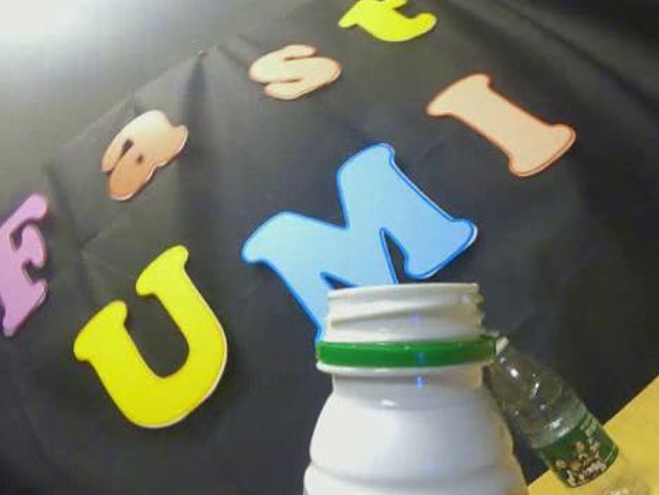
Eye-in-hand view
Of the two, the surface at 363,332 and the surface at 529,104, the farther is the surface at 529,104.
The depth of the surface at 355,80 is 98.7 centimetres.
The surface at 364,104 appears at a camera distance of 95.4 centimetres.
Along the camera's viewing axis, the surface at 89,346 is 84.9 centimetres out.
